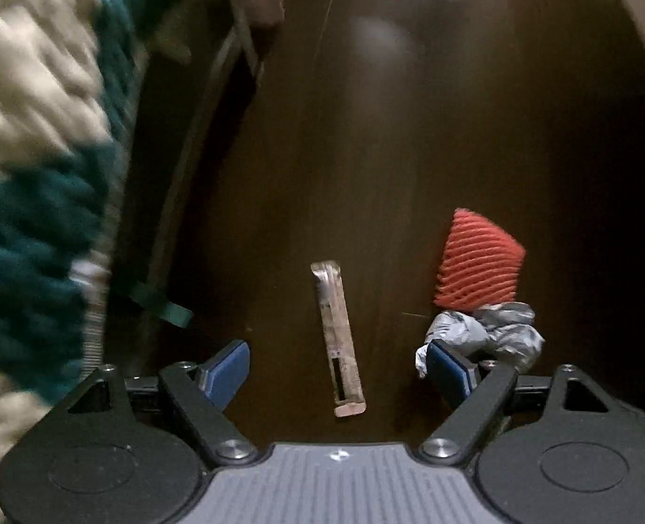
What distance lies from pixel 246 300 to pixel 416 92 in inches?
11.93

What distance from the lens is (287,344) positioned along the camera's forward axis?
0.334m

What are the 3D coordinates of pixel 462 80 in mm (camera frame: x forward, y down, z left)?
(381, -228, -173)

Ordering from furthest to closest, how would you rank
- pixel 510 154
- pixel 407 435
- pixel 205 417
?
pixel 510 154 > pixel 407 435 > pixel 205 417

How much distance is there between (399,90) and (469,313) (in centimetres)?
26.3

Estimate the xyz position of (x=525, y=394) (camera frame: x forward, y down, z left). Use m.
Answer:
(0.084, 0.038, -0.057)

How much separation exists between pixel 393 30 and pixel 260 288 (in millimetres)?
370

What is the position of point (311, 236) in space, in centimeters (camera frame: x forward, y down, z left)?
(35.3, -2.5, 1.1)

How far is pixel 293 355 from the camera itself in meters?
0.332

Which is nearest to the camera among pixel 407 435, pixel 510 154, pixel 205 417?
pixel 205 417

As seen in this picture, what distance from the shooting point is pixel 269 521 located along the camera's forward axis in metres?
0.042

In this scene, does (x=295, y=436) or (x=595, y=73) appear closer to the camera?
(x=295, y=436)

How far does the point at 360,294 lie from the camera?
341 mm

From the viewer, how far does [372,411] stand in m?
0.322

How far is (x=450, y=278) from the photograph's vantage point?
323 mm

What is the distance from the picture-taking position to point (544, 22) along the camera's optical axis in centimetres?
40.2

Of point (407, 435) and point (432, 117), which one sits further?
point (432, 117)

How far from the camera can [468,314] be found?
0.310 meters

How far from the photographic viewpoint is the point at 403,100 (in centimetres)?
37.7

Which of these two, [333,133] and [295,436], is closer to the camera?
[295,436]

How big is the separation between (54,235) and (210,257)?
244 mm

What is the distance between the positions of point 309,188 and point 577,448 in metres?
0.338

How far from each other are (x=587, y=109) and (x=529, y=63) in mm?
109
